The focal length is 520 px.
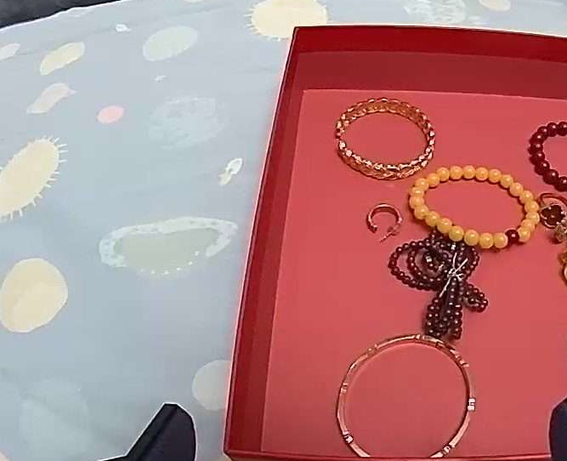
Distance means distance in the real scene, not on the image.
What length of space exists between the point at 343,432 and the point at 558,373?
9.9 centimetres

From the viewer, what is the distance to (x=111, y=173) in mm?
309

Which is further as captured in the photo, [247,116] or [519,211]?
[247,116]

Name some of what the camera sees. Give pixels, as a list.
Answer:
- bunched dark purple bead strand [440, 279]
- gold link bangle [387, 149]
- clear pinkish bangle [408, 395]
- orange bead bracelet [474, 207]
- small open ring [382, 221]

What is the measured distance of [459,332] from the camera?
21.4cm

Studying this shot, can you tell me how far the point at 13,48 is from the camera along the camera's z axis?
439 mm

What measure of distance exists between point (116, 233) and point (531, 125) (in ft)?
0.829

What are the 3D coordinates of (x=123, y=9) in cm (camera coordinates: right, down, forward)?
(-15.5, -20.4, 44.4)

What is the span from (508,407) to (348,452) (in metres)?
0.070

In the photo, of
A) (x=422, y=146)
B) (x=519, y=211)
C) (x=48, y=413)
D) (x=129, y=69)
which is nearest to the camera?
(x=48, y=413)

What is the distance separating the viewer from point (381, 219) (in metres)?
0.262

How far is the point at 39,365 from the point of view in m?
0.237

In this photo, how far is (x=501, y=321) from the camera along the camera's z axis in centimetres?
22.0

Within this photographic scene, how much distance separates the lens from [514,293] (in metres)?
0.227

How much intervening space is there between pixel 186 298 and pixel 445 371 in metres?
0.126

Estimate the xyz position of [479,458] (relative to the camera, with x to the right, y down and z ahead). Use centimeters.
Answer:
(6.1, 7.3, 14.8)

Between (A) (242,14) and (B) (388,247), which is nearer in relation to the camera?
(B) (388,247)

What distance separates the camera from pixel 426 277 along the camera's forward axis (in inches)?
9.19
